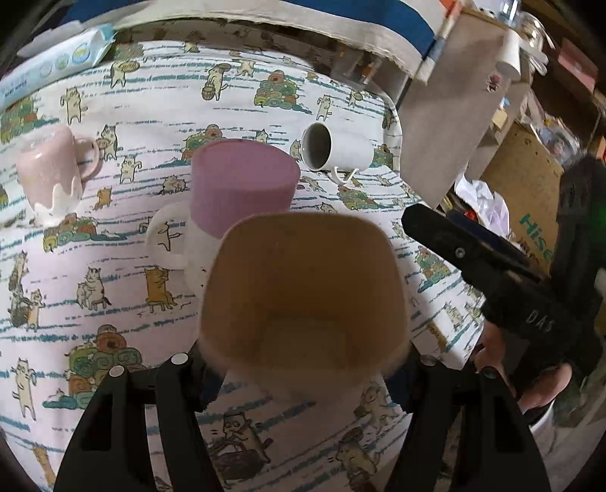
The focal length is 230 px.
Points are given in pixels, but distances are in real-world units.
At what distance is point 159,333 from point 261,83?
327 mm

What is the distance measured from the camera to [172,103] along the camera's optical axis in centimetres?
21.7

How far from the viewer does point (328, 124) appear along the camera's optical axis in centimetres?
37.9

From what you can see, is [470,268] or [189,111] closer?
[470,268]

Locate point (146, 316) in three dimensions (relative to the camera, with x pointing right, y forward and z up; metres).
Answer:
(-0.116, 0.141, -0.047)

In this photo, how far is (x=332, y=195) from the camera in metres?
0.339

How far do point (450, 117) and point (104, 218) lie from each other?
577mm

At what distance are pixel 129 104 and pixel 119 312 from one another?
0.797 ft

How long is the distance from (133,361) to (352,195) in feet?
1.158

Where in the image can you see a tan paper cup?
[303,280]

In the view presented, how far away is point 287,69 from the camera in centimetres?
26.7

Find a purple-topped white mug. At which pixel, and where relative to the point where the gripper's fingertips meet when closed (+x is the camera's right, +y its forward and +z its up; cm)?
(235,189), offset (-3.0, -2.9, 6.4)

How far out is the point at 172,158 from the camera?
27.2 centimetres

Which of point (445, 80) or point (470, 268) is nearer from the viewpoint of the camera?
point (470, 268)

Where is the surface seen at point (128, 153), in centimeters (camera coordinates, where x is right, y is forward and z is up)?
(-23.4, 22.8, 13.4)

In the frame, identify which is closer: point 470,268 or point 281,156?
point 470,268

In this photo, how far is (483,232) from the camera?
154 millimetres

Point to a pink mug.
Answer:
(49, 173)

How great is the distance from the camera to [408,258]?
29.5cm

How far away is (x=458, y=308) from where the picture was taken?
0.258 metres
